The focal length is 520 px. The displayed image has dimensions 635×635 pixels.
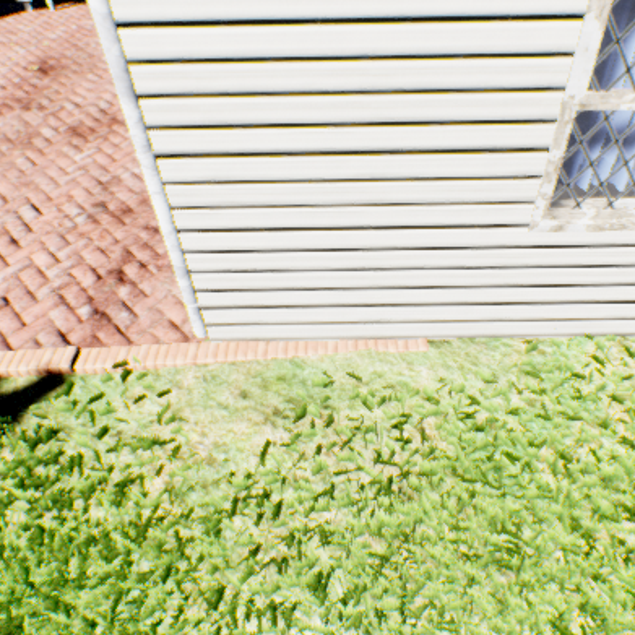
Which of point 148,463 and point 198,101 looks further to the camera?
point 148,463

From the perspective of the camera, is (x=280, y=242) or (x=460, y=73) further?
(x=280, y=242)

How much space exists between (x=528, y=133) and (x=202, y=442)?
8.45 ft

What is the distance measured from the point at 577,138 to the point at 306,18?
5.83 ft

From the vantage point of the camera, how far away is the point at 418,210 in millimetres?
2916

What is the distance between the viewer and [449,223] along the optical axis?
297 cm

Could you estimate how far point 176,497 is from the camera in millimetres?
3054

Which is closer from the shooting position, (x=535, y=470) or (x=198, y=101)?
(x=198, y=101)

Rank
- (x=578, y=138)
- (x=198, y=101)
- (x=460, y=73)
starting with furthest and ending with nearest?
1. (x=578, y=138)
2. (x=198, y=101)
3. (x=460, y=73)

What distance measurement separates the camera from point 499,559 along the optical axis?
253cm

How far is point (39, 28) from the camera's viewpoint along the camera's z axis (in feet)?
31.4

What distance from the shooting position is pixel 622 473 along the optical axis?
2.87m

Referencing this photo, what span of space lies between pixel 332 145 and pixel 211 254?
1.07 metres

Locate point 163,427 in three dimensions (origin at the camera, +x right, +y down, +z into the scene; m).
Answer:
(-0.96, 0.67, 3.45)

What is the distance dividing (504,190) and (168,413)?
2436 millimetres

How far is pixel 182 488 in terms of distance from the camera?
3120 mm

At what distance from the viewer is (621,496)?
2.81 m

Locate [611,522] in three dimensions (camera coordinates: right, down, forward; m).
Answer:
(1.50, 1.02, 2.68)

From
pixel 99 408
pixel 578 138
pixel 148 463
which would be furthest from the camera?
pixel 99 408

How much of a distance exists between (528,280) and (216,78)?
7.34 ft

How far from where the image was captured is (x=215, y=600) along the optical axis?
2.59 metres

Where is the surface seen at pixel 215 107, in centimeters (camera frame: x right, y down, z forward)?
(-50, -105, 252)

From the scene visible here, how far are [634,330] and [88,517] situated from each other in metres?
3.66
